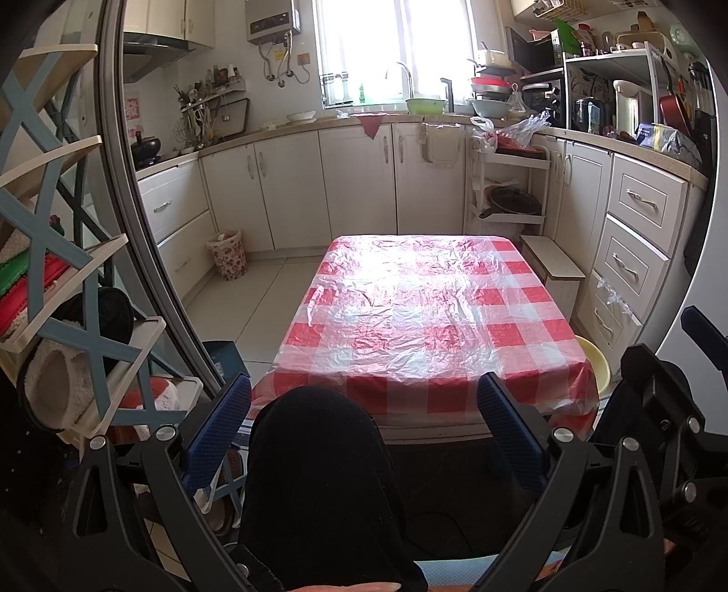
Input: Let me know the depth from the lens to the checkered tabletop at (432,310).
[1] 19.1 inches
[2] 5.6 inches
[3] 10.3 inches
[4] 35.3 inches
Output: [1]
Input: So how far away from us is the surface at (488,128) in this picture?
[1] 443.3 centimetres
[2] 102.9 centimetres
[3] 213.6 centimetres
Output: [2]
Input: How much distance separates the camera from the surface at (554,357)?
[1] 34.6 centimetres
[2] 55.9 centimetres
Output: [1]
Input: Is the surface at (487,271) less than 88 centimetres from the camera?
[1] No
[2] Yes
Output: [2]
